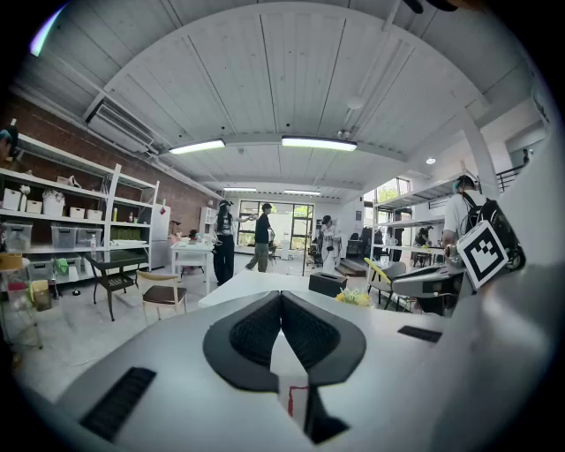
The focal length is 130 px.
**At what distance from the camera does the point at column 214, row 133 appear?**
Looks like 83.8in.

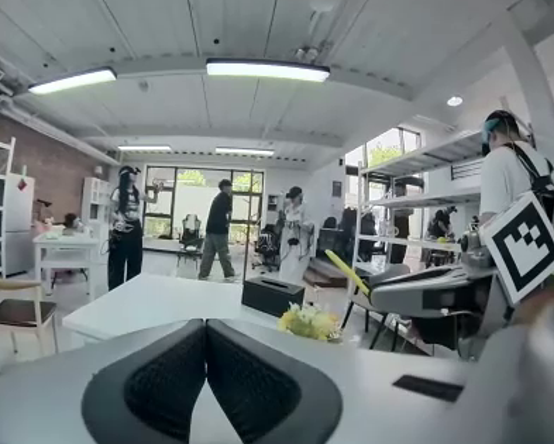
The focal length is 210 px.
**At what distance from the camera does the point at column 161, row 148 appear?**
Looks like 151.7in.

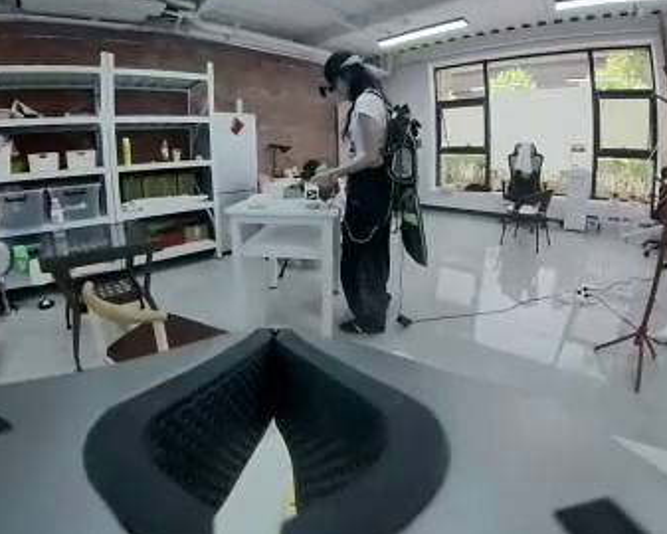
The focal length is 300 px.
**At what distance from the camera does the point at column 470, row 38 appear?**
Looks like 148.2in.

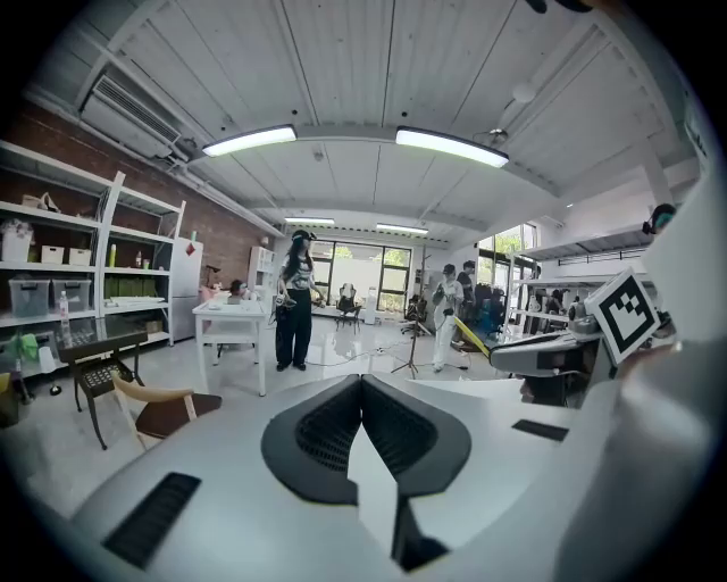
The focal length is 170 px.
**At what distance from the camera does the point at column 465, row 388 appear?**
Looks like 20.4in.

